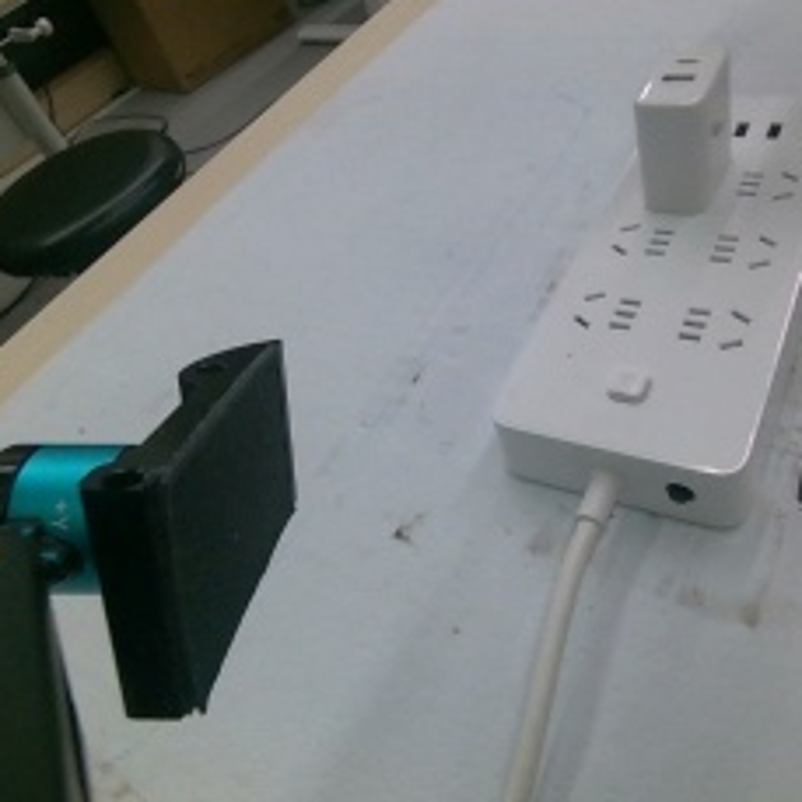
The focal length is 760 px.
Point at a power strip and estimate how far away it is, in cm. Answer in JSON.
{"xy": [635, 397], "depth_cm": 24.9}
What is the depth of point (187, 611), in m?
0.07
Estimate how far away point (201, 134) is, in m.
2.29
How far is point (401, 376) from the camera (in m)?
0.33
